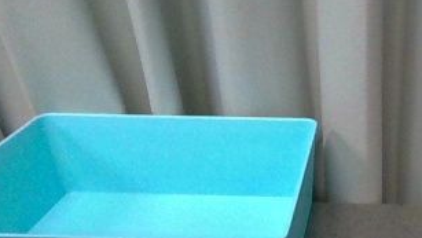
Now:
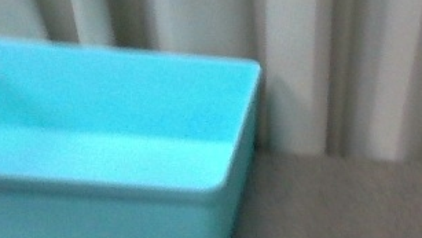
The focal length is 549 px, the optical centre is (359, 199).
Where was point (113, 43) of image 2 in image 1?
[181, 110]
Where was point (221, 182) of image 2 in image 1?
[284, 234]
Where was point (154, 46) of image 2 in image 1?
[218, 110]
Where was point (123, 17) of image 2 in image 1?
[189, 86]
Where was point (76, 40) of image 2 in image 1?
[148, 110]
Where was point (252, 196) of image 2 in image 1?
out of view
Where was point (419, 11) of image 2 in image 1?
out of view
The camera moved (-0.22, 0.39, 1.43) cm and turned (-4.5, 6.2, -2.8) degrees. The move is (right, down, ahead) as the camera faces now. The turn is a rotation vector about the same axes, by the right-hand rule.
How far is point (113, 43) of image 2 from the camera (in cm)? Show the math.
In image 1: (181, 110)
Lens distortion: small
Corrected for the turn = (181, 110) rotated by (4.5, -6.2, 2.8) degrees = (115, 50)
Parallax in y = 50 - 43 = 7 px, too small to triangulate
Estimated depth ~ 58.1 cm
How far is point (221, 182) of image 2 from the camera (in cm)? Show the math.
In image 1: (284, 234)
Lens distortion: small
Corrected for the turn = (284, 234) rotated by (4.5, -6.2, 2.8) degrees = (222, 186)
Parallax in y = 186 - 182 = 4 px, too small to triangulate
Estimated depth ~ 39.2 cm
